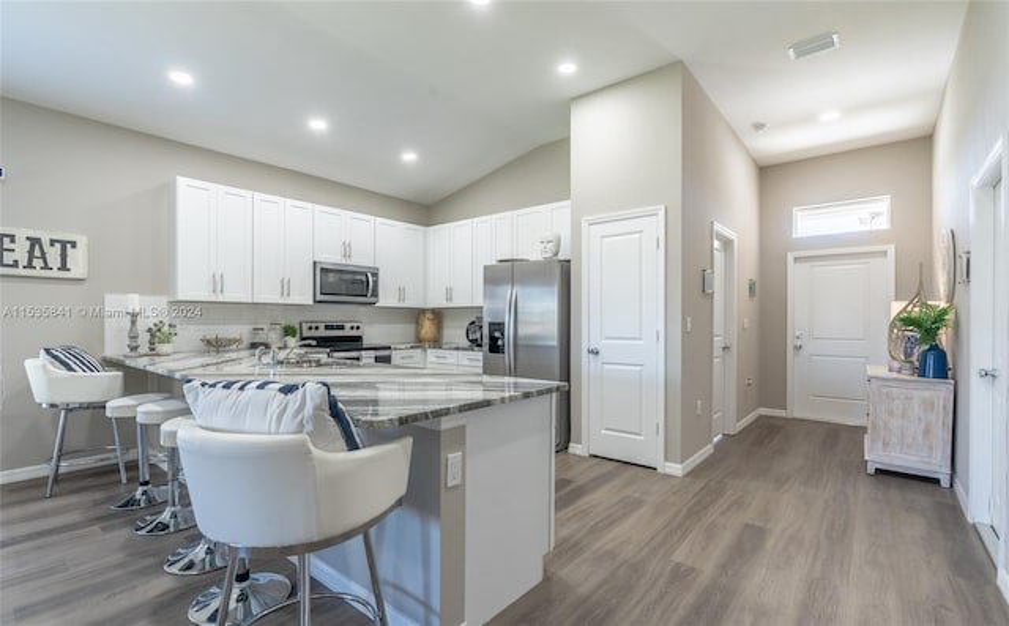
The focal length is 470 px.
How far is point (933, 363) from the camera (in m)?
3.525
